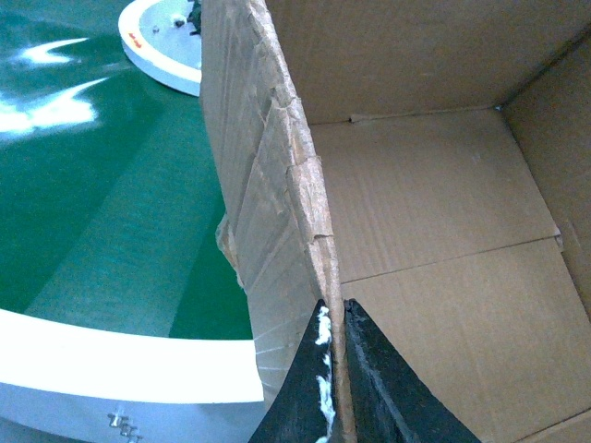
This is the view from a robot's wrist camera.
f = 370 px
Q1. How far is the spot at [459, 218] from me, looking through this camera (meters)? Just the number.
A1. 0.335

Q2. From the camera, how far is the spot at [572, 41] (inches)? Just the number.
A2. 12.6

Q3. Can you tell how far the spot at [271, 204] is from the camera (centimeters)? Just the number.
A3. 13.3

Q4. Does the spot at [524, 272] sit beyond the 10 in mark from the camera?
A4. Yes

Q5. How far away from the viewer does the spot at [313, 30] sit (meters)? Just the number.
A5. 0.243

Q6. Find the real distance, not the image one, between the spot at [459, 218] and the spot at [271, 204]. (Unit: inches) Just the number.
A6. 9.9

